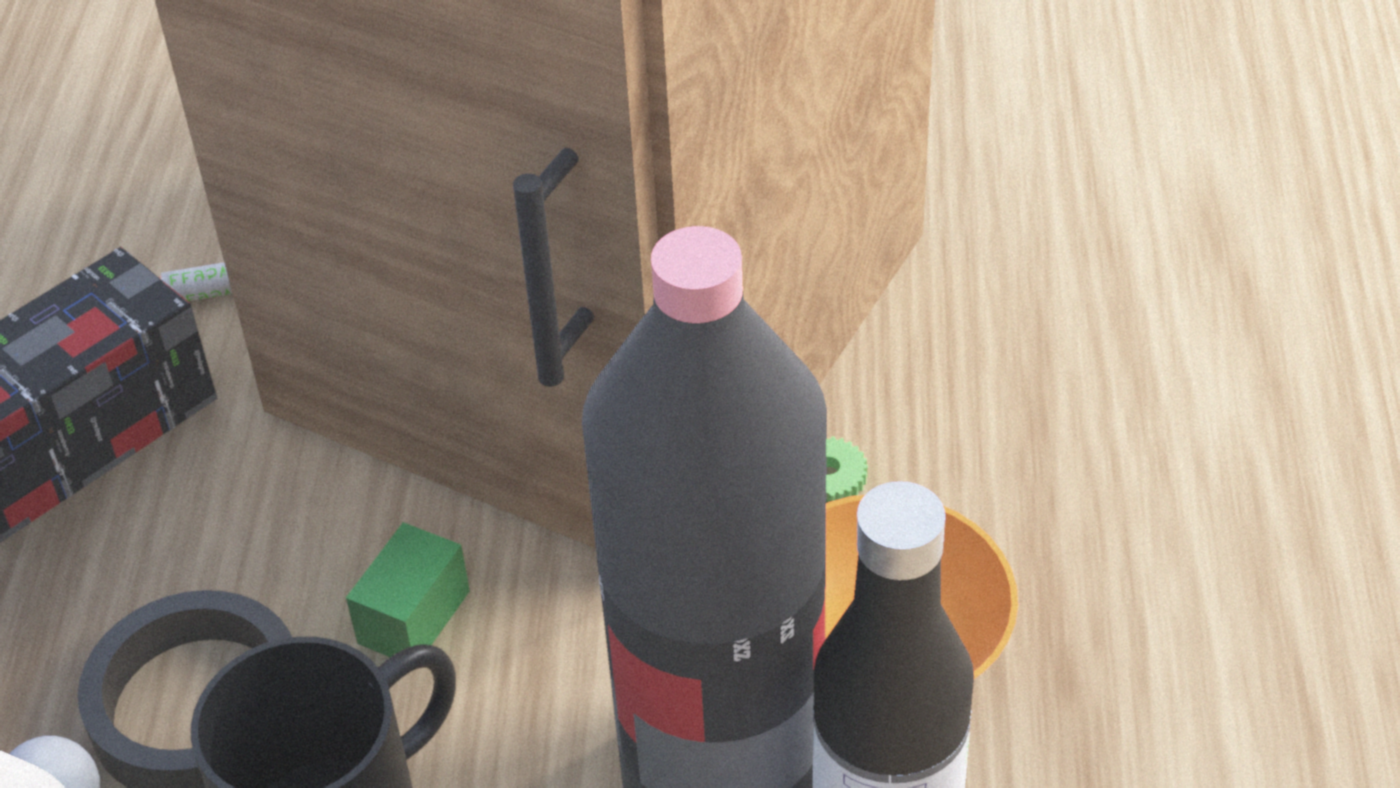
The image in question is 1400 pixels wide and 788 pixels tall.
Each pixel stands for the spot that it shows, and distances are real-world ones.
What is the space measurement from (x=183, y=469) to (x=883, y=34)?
1.318 ft

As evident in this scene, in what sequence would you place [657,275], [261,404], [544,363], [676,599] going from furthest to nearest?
[261,404]
[544,363]
[676,599]
[657,275]

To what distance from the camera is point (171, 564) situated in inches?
41.93

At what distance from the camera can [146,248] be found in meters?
1.215

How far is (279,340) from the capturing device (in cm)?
107.2

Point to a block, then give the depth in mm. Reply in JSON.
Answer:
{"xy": [408, 591], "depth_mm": 1005}

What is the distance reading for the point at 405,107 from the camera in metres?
0.903

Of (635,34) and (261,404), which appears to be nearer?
(635,34)

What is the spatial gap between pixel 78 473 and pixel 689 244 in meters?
0.462

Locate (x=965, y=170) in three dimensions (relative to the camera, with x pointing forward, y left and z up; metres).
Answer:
(1.234, -0.146, 0.123)

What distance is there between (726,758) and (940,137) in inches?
18.97

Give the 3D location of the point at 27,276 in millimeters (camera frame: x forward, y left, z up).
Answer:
(1203, 361, 63)

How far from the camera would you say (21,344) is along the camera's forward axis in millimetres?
1070

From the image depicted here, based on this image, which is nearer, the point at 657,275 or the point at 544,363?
the point at 657,275

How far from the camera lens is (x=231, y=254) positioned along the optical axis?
1042 millimetres

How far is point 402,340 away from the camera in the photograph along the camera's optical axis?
102.0cm

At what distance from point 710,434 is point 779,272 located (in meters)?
0.266

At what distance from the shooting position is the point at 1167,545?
1051 millimetres
